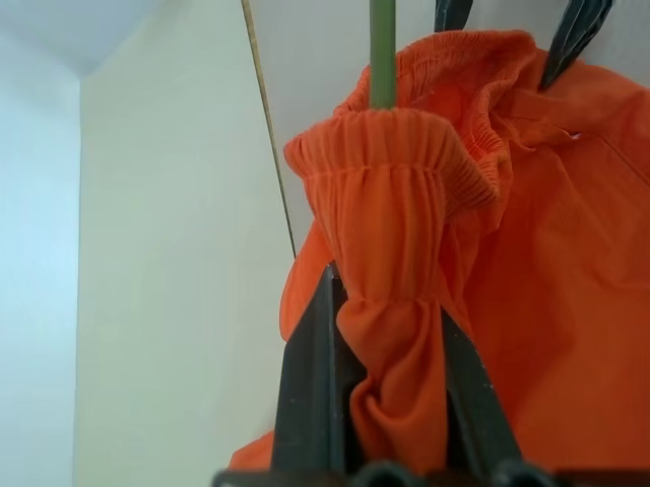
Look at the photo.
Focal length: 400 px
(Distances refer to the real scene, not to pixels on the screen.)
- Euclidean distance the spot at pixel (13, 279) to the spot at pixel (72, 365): 14.2 centimetres.
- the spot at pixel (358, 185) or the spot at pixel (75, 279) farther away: The spot at pixel (75, 279).
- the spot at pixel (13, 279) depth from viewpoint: 53.5 centimetres.
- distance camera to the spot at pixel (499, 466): 5.4 centimetres.
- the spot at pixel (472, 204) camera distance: 8.3 centimetres.
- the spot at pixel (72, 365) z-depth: 54.8 centimetres.
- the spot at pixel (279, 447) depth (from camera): 5.6 centimetres.
